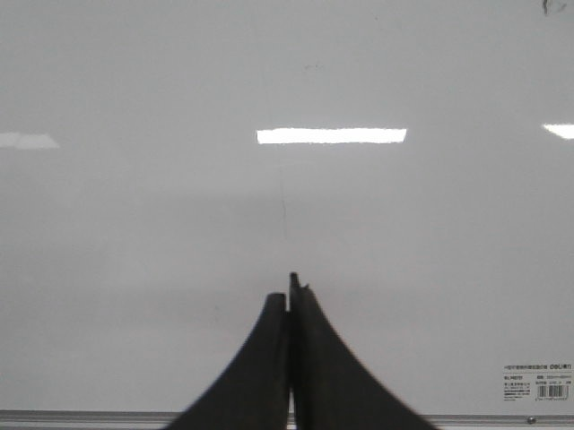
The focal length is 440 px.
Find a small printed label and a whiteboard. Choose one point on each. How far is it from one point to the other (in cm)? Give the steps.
Small printed label: at (537, 384), depth ≈ 33.0 cm
Whiteboard: at (135, 225), depth ≈ 31.6 cm
Difference across the image ≈ 31.7 cm
Depth difference = 33.0 - 31.6 = 1.4 cm
Straight-line distance = sqrt(difference across the image^2 + depth difference^2) = sqrt(31.7^2 + 1.4^2) = 31.7 cm
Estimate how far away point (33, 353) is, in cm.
33.0
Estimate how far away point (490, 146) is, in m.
0.306
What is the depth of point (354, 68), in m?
0.301
